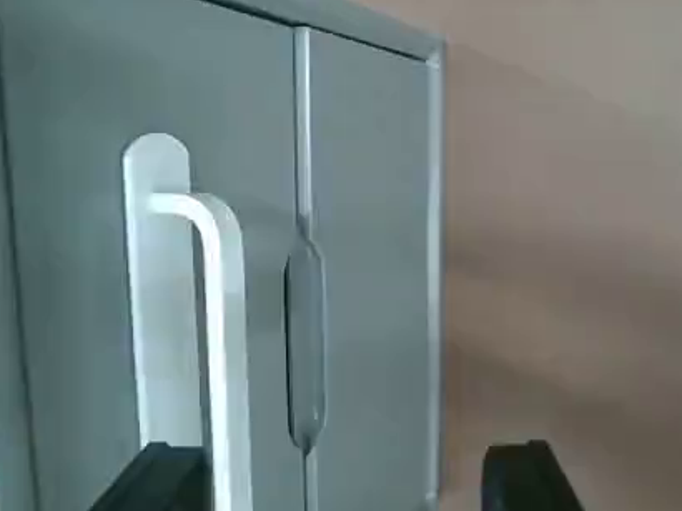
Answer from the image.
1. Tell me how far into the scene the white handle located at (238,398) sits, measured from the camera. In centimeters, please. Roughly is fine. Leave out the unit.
24
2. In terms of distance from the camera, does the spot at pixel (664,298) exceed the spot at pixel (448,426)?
No.
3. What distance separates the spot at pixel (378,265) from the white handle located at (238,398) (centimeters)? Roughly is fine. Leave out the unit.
17
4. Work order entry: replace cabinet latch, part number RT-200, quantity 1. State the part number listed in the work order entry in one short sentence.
The part number is RT-200.
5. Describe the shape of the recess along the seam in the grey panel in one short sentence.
The recess is a long, narrow slot with rounded ends.
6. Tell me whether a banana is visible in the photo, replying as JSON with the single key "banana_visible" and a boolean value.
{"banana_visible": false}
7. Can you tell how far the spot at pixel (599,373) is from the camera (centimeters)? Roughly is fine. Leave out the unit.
41
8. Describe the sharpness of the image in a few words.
Slightly soft and blurry.
